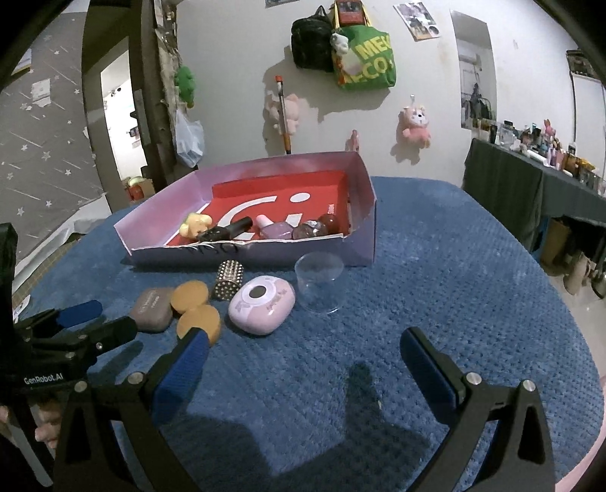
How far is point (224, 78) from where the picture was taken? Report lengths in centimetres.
roughly 101.9 centimeters

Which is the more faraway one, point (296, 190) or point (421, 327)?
point (296, 190)

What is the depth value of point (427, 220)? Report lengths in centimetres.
roughly 27.6 centimeters

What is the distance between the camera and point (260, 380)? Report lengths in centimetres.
roughly 13.5 centimeters

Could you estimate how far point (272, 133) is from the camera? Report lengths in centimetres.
roughly 122.8 centimeters

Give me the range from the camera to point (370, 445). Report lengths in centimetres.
roughly 9.2 centimeters

